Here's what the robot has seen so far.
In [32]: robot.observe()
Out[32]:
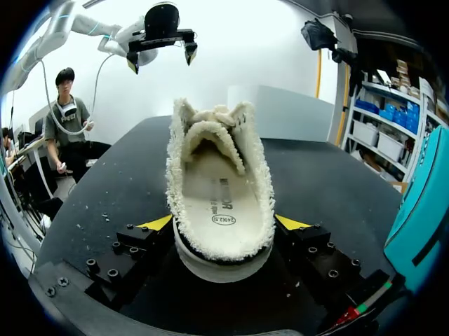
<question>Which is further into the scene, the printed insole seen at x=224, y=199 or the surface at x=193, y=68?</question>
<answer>surface at x=193, y=68</answer>
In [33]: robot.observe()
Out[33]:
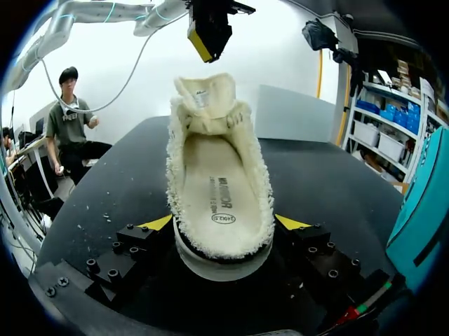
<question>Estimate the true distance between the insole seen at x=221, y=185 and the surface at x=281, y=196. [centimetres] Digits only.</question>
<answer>9.1</answer>
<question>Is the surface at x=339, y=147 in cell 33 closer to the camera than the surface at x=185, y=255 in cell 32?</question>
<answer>no</answer>
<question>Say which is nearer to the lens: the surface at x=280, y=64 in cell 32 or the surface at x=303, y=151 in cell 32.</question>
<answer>surface at x=303, y=151 in cell 32</answer>
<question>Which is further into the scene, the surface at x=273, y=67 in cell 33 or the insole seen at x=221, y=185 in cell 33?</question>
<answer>surface at x=273, y=67 in cell 33</answer>
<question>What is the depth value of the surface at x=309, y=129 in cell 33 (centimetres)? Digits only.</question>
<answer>39.1</answer>
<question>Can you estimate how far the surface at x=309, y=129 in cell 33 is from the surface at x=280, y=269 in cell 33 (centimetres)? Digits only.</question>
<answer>41.9</answer>
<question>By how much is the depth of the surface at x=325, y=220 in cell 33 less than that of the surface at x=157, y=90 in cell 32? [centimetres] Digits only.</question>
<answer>108.1</answer>
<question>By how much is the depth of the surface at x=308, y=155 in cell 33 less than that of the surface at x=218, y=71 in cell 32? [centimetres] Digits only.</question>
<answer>99.7</answer>
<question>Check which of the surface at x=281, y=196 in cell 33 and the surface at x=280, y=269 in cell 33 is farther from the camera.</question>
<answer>surface at x=281, y=196 in cell 33</answer>
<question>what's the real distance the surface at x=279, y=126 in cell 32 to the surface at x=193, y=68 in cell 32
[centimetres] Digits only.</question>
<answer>131.0</answer>
